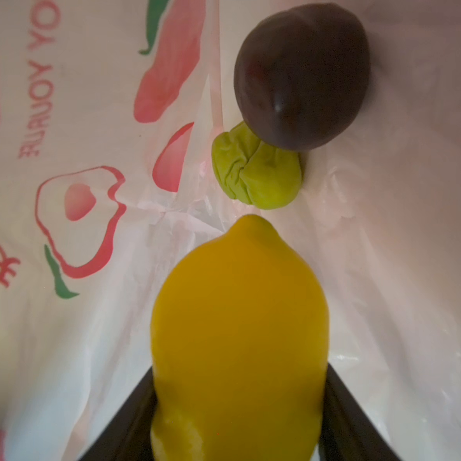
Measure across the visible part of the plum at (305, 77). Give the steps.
Real size ≈ 6.0 cm
Edge pixels: (234, 77), (368, 77)
Size in the image = 368 − 234 = 134 px
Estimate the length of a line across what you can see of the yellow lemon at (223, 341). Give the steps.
Real size ≈ 5.1 cm
Edge pixels: (151, 341), (328, 341)
Size in the image = 328 − 151 = 177 px
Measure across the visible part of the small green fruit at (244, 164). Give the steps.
Real size ≈ 6.9 cm
Edge pixels: (212, 146), (296, 193)
Size in the image = √((296 − 212)² + (193 − 146)²) = 96 px
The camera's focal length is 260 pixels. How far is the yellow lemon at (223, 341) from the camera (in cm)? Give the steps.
Depth = focal length × real size / size in the image = 260 × 5.1 / 177 = 7.5 cm
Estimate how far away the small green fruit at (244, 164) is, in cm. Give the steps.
Depth = focal length × real size / size in the image = 260 × 6.9 / 96 = 18.7 cm
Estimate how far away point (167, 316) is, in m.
0.075
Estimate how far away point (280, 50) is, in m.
0.106
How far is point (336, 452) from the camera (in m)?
0.077
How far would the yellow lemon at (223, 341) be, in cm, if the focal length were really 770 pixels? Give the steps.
Depth = focal length × real size / size in the image = 770 × 5.1 / 177 = 22.2 cm
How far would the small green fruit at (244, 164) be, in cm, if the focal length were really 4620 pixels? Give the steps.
Depth = focal length × real size / size in the image = 4620 × 6.9 / 96 = 332.1 cm
